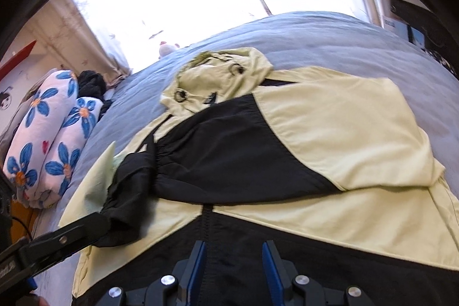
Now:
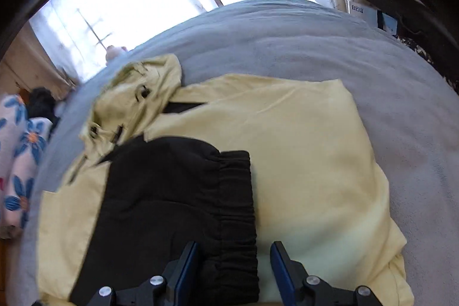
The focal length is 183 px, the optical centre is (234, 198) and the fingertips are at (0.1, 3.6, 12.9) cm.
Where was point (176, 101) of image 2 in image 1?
[272, 78]
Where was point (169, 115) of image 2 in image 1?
[268, 86]
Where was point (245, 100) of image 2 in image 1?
[330, 83]
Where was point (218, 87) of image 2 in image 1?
[306, 73]
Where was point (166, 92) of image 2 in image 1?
[261, 71]
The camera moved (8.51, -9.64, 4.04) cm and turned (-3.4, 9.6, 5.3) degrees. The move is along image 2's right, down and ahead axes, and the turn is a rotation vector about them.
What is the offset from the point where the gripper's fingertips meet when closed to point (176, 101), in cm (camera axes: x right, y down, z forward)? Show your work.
In image 1: (272, 78)
Lens distortion: too large to triangulate
Depth by eye: about 22.5 cm
Right of the camera: about -8.3 cm
Down from the camera: about -14.0 cm
Offset = (right, down, depth) - fingertips = (-8.3, -14.0, 22.5) - (0.1, 3.6, 12.9) = (-8.4, -17.6, 9.6) cm
Between the fingers? no
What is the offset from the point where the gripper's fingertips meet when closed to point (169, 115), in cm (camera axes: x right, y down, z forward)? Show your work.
In image 1: (268, 86)
Lens distortion: too large to triangulate
Depth by eye: about 21.9 cm
Right of the camera: about -8.9 cm
Down from the camera: about -11.5 cm
Offset = (right, down, depth) - fingertips = (-8.9, -11.5, 21.9) - (0.1, 3.6, 12.9) = (-9.0, -15.1, 9.0) cm
Between the fingers? no
